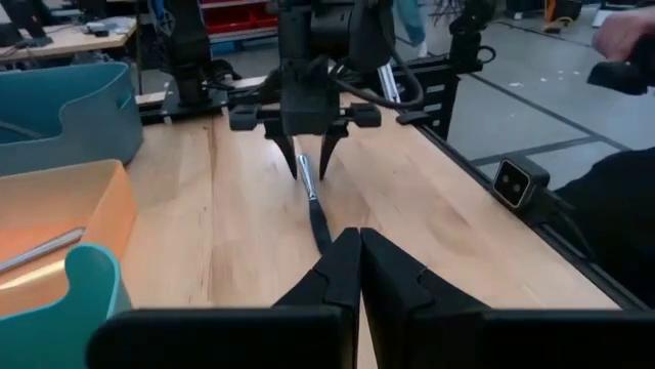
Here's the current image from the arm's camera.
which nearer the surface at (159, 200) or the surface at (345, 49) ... surface at (345, 49)
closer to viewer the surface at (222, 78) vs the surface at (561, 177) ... surface at (222, 78)
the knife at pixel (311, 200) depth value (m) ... 0.422
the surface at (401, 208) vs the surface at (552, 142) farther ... surface at (552, 142)
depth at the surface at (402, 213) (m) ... 0.397
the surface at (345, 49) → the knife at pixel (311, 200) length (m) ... 0.186
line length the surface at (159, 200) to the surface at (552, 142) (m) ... 2.387
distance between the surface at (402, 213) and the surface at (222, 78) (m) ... 0.561
